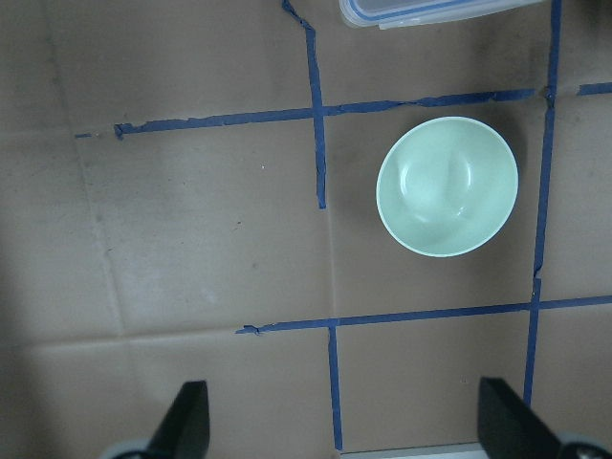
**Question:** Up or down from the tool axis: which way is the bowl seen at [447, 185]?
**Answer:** up

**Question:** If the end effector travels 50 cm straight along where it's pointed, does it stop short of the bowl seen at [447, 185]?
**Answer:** no

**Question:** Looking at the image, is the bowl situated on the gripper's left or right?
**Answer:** right

